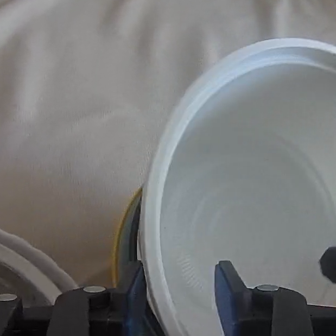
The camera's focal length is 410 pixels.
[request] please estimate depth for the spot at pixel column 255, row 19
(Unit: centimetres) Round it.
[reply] 45 centimetres
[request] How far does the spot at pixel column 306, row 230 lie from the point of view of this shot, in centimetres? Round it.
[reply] 19 centimetres
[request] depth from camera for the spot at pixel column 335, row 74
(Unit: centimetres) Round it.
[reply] 16 centimetres
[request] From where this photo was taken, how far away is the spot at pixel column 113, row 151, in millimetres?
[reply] 311 millimetres
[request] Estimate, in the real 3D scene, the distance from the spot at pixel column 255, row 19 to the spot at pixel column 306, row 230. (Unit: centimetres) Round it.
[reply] 34 centimetres
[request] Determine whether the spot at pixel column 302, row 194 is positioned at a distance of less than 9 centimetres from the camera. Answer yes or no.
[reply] no
